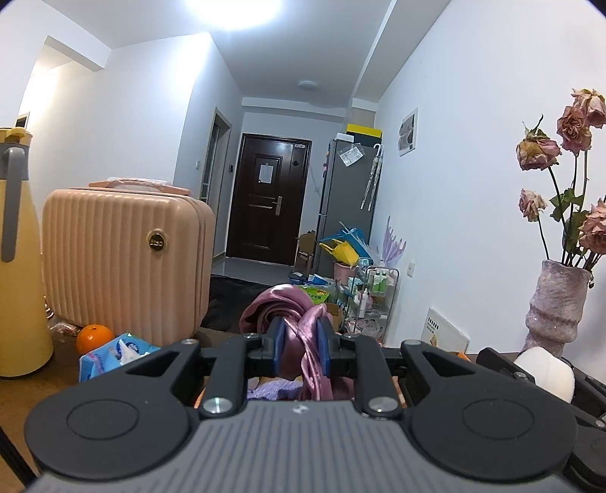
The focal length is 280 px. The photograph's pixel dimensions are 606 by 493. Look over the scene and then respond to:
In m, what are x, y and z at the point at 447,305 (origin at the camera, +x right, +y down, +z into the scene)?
(0.687, 0.243, 1.197)

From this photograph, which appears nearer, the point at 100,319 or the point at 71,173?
the point at 100,319

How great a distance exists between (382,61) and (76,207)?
2.785 metres

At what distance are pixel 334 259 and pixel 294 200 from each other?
1.979 meters

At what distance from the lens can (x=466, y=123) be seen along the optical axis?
112.3 cm

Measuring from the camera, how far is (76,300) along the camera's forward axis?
0.337 metres

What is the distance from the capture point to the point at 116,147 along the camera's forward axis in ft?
7.344

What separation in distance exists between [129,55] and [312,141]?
3.015 meters

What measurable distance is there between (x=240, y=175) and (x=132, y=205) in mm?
4301

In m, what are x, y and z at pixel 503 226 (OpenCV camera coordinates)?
(0.740, -0.100, 0.848)

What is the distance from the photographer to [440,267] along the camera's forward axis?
132.7 centimetres

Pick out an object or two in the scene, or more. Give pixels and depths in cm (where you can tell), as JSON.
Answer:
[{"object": "pink satin cloth", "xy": [288, 315]}, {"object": "peach suitcase", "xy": [125, 262], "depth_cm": 33.2}, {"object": "table", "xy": [64, 364]}, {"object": "tissue pack", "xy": [113, 353], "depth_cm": 26.8}]

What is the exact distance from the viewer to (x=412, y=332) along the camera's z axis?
1.519 m

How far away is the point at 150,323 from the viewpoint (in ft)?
1.141

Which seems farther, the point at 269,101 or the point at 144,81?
the point at 269,101

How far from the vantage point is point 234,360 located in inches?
3.22

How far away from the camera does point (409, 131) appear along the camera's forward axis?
1.922m

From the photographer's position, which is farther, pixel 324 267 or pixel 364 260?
pixel 324 267
